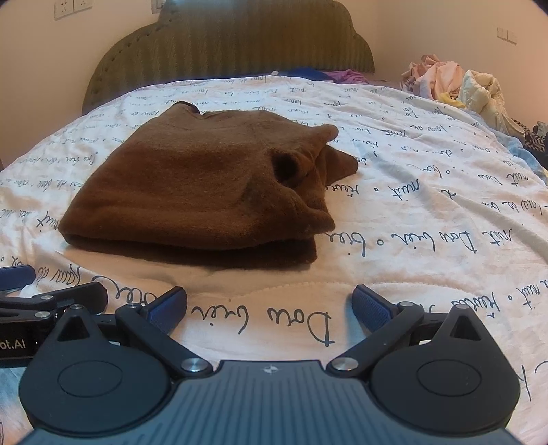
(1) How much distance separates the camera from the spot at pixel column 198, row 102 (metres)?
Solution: roughly 0.484m
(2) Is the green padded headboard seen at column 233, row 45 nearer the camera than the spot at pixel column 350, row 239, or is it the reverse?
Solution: the spot at pixel column 350, row 239
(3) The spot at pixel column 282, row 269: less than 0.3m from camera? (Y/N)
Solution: Y
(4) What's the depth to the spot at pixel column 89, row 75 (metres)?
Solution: roughly 0.703m
